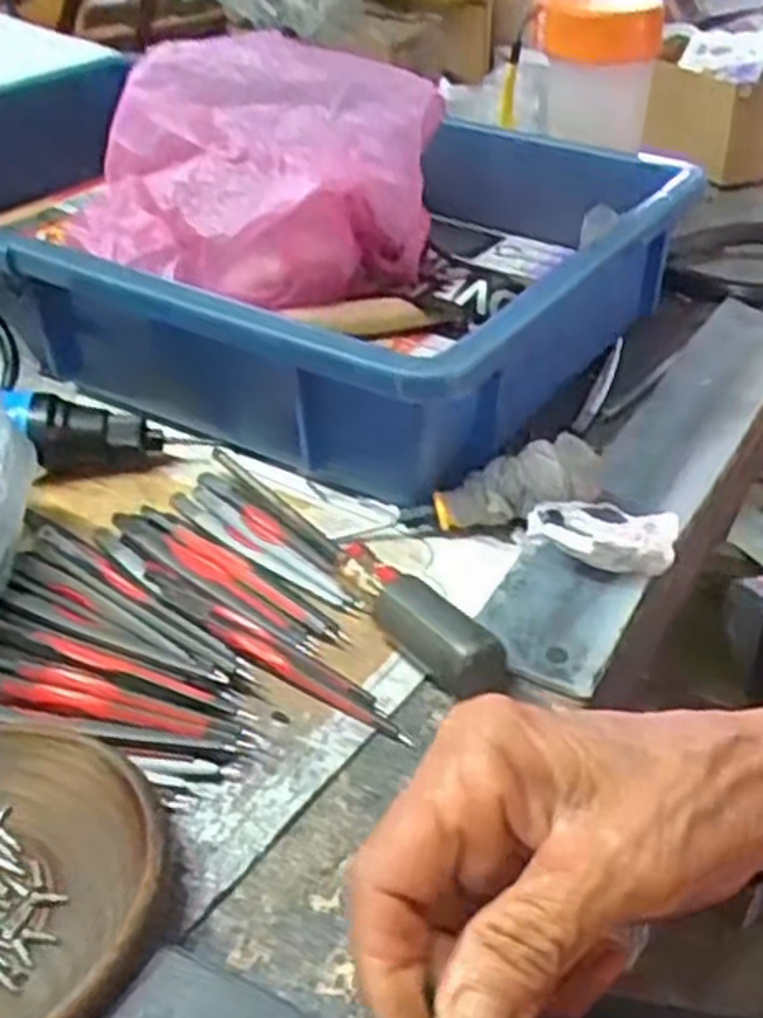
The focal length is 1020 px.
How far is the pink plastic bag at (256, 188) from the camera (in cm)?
53.0
